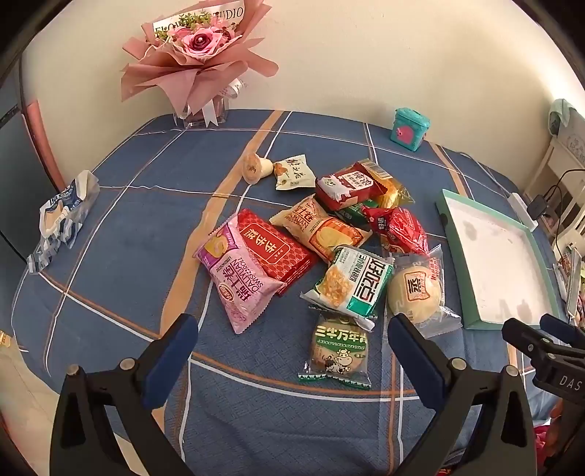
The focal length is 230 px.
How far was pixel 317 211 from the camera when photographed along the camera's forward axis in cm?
25.2

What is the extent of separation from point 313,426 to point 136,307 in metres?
0.212

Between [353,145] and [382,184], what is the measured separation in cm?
18.6

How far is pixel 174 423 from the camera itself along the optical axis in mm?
134

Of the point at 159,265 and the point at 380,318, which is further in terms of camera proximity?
the point at 159,265

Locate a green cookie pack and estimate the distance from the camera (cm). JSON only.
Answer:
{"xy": [338, 352], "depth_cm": 17.2}

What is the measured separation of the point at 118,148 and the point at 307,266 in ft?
1.914

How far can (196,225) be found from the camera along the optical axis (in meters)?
0.266

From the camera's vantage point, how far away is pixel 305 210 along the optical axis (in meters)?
0.243

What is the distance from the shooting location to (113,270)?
220 millimetres

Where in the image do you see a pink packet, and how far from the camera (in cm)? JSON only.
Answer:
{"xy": [241, 282], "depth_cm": 18.6}

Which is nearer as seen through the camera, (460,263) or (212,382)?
(212,382)

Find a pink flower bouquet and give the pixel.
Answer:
(197, 54)

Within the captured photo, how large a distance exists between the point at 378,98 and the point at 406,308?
21.07 inches

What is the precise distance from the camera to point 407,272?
7.50 inches

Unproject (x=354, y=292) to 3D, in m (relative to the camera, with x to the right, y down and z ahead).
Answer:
(0.052, 0.034, 0.181)

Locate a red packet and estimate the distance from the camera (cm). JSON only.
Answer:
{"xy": [278, 249], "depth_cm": 24.1}

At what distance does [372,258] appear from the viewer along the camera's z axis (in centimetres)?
19.6

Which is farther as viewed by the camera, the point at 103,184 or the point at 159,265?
the point at 103,184

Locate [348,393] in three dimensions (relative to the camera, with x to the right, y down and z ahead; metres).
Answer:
(0.050, 0.125, 0.166)

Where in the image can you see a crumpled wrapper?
(62, 220)

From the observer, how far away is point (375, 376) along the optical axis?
6.85 inches
